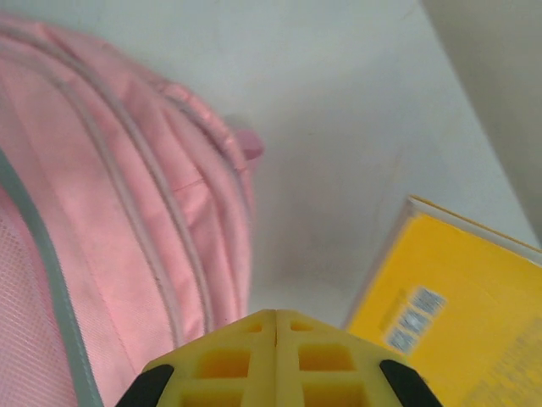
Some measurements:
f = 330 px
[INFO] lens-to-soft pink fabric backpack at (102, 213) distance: 17.2 cm
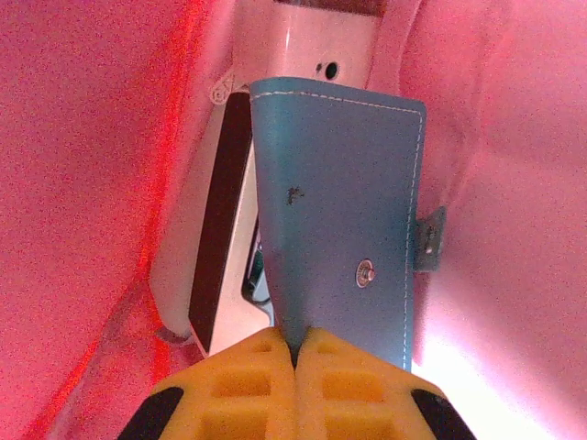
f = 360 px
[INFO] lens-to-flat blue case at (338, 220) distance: 9.6 cm
